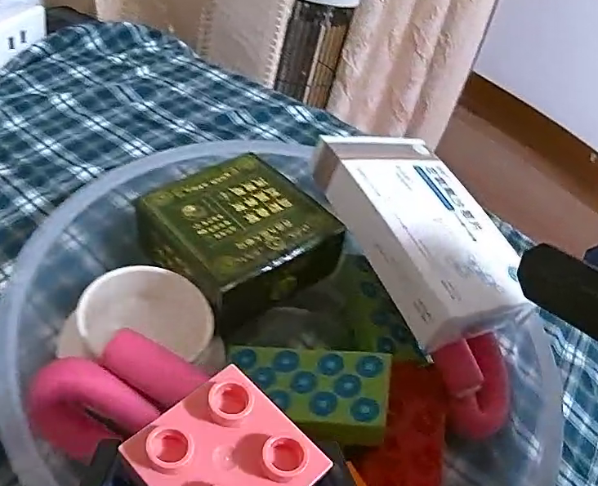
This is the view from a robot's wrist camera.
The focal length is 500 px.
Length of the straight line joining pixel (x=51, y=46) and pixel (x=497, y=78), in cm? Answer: About 233.0 cm apart.
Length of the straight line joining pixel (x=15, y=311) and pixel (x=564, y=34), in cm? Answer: About 244.7 cm apart.
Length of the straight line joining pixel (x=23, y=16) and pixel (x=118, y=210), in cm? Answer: About 24.2 cm apart.
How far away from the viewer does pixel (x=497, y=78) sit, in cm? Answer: I'd estimate 225.0 cm.
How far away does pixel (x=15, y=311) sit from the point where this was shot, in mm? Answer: Looks like 151 mm.
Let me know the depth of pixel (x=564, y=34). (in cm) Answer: About 194.1 cm from the camera.
